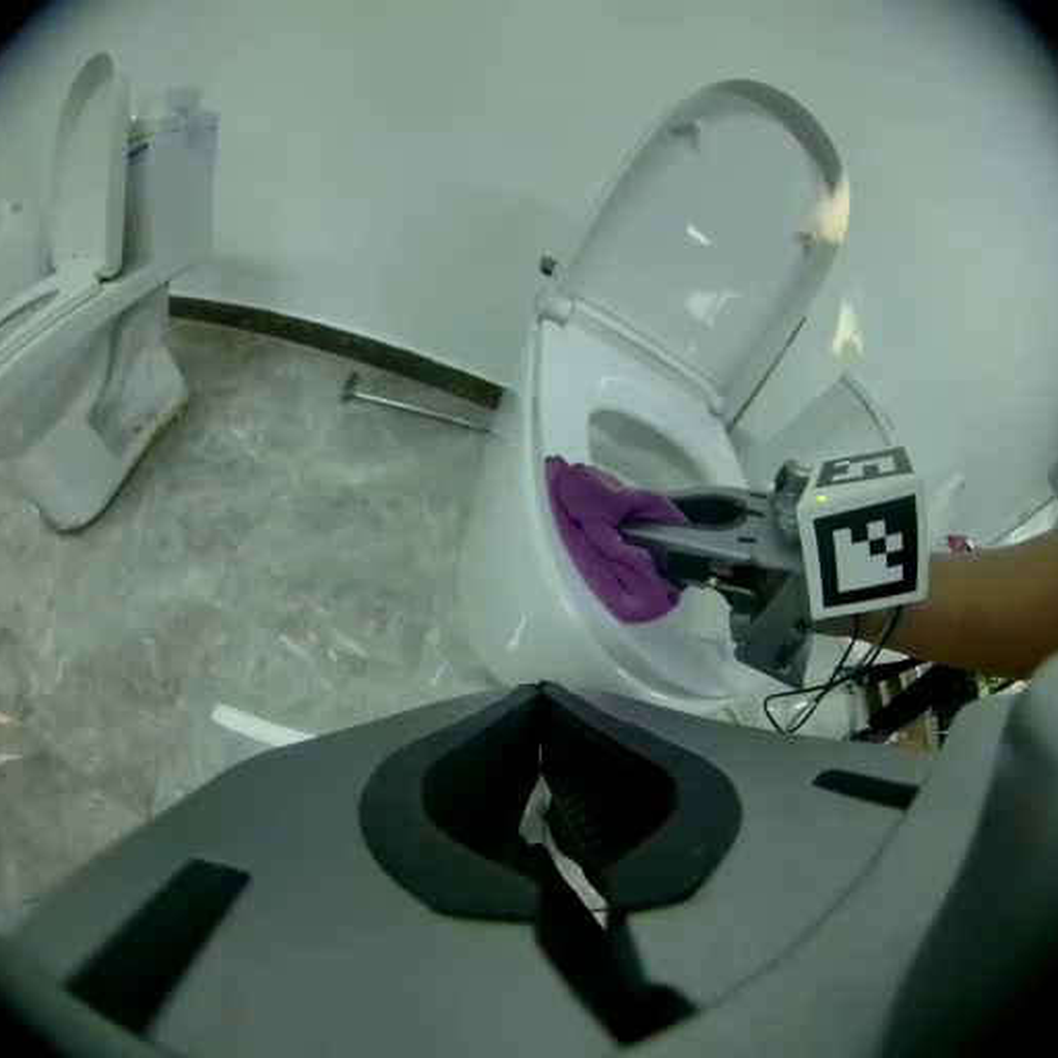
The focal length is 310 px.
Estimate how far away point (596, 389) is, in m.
0.386
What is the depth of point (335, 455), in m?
0.690
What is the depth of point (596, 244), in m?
0.375
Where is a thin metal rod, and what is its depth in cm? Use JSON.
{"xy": [350, 391], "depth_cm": 79.8}
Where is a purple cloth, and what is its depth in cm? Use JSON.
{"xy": [589, 505], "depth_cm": 22.4}
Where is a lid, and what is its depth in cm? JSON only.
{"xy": [705, 255], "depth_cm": 36.6}
